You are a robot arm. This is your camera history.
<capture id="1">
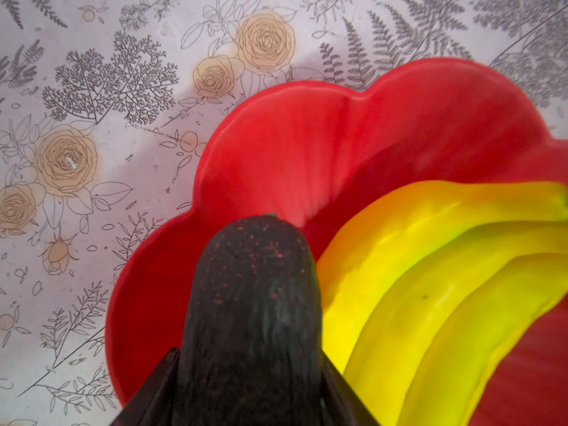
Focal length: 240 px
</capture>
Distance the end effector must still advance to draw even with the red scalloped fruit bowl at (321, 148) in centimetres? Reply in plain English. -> The red scalloped fruit bowl at (321, 148): 6 centimetres.
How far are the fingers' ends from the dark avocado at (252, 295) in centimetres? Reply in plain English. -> approx 4 centimetres
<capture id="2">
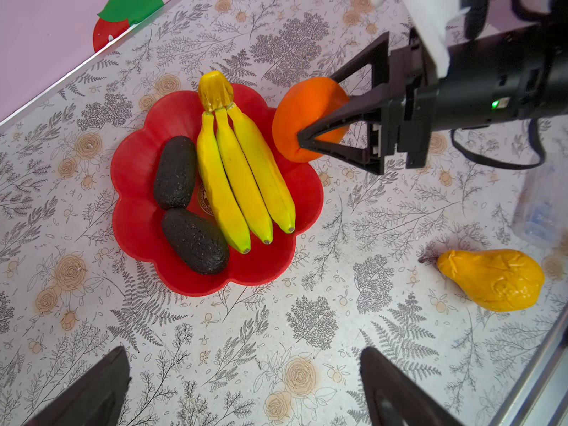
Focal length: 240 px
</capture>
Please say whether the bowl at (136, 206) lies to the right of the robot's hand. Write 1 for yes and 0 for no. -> 0
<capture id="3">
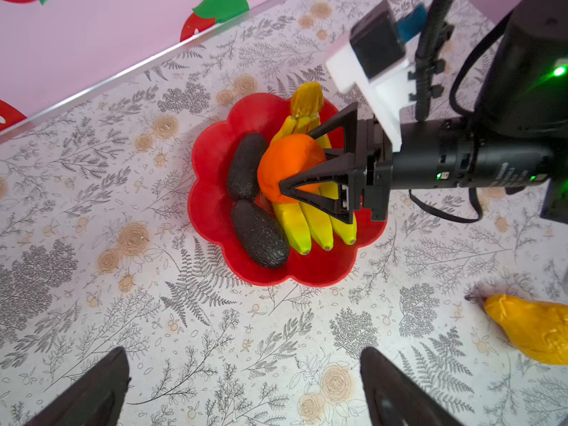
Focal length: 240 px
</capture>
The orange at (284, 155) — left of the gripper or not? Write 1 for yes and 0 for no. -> 0
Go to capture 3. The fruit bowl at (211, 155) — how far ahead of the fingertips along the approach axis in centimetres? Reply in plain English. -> About 26 centimetres, forward only.
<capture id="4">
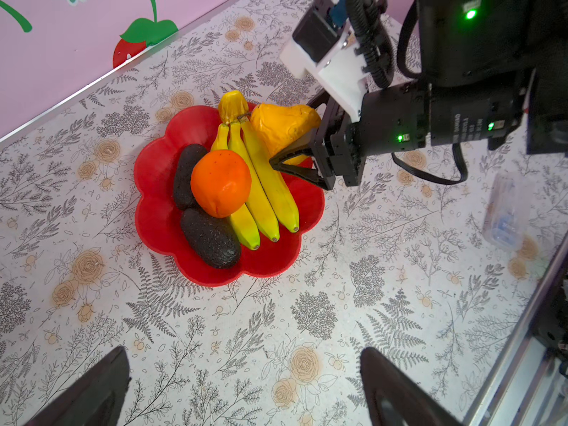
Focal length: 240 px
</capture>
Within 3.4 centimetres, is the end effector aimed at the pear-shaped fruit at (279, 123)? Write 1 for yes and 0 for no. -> 0
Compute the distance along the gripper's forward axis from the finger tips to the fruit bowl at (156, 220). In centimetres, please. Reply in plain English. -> Roughly 22 centimetres ahead of the tips.
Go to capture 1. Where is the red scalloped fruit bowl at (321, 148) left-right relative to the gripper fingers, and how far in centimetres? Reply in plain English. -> 4 centimetres to the right, approximately.
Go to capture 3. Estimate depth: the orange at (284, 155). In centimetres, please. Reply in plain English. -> That's 25 centimetres.
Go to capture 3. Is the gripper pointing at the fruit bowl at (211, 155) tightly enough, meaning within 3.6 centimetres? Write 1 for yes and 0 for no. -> 0
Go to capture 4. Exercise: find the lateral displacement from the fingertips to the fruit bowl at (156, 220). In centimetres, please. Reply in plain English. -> About 12 centimetres to the left, I think.
